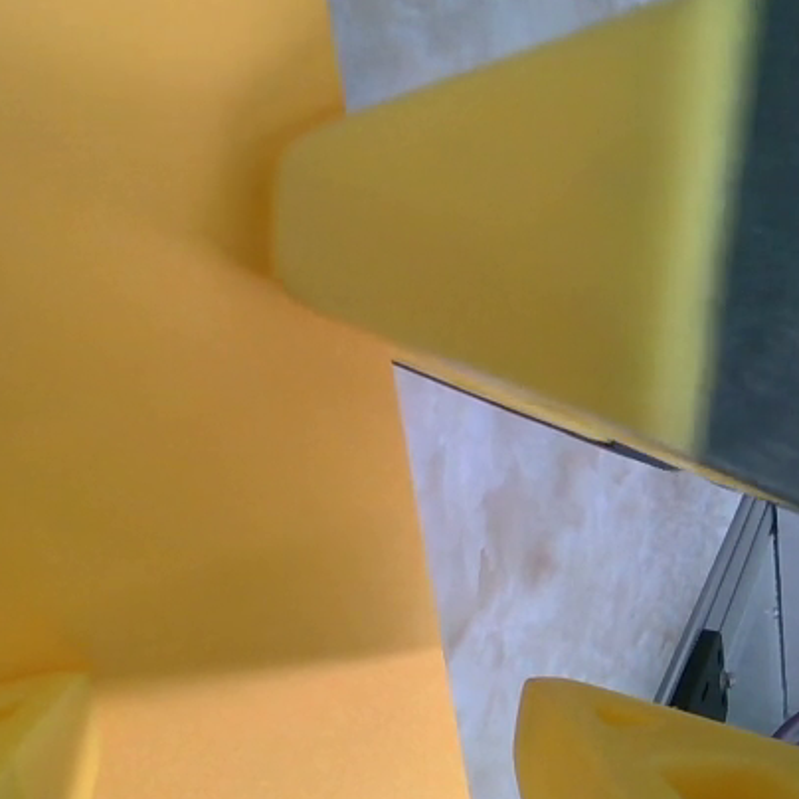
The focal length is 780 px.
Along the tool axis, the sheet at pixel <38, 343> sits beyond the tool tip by 0.02 metres.
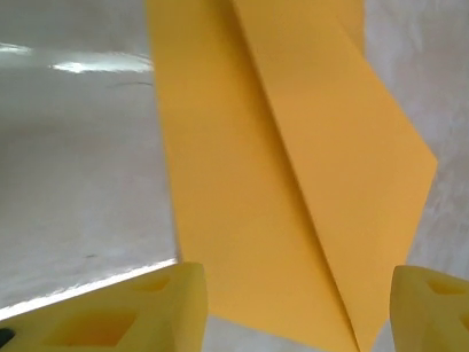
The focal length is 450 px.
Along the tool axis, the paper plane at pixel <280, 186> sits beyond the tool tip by 0.07 metres.
